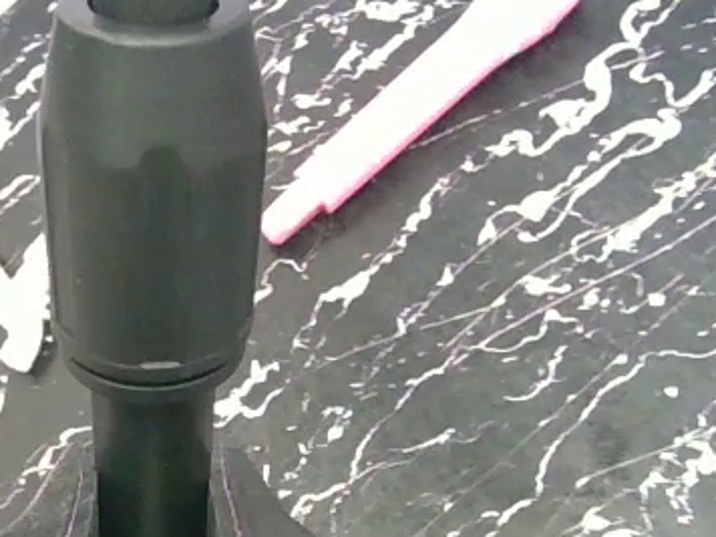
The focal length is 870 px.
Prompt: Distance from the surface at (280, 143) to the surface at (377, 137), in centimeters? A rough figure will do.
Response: About 7 cm.

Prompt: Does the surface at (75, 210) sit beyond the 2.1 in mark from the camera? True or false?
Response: True.

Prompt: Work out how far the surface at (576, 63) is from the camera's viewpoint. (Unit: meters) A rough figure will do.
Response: About 0.55 m.

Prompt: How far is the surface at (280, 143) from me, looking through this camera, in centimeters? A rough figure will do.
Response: About 56 cm.

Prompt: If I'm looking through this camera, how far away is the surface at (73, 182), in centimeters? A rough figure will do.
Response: About 9 cm.

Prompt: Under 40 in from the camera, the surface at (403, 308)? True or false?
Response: True.

